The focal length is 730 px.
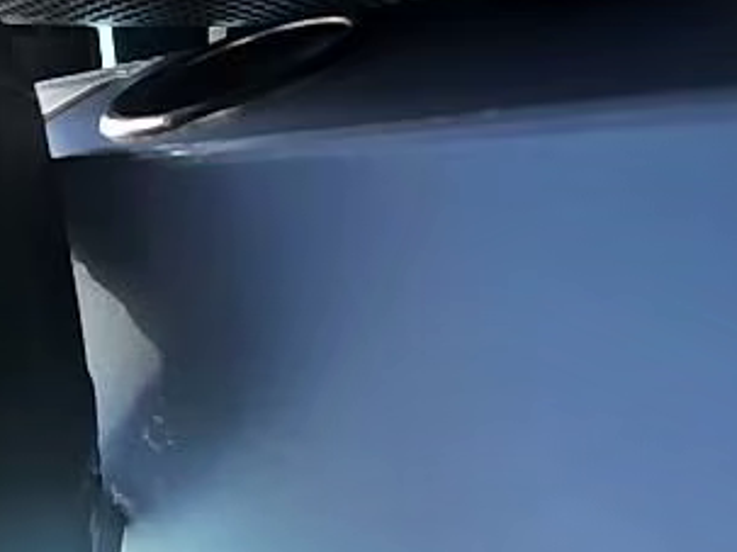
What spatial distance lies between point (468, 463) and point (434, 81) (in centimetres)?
3.5

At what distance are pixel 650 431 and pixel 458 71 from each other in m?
0.036

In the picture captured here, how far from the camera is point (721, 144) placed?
0.052 metres

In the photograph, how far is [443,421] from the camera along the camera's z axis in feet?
0.225

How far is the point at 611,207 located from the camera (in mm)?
56

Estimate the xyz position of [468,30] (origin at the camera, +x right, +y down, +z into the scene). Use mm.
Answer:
(11, -28, 85)

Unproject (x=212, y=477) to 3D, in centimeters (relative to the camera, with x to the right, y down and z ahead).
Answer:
(-1.7, 2.2, 7.9)

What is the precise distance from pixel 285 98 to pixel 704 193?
4.4cm

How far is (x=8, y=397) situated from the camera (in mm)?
62

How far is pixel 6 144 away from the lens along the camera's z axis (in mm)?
61

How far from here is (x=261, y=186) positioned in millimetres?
65

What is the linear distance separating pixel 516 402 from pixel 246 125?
37mm

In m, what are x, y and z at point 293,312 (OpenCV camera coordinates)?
(-0.007, 0.003, 0.066)

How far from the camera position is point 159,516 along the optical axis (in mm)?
85

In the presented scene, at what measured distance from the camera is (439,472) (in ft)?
0.234

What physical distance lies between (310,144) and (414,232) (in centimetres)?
1.2

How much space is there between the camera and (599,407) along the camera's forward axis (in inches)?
2.42
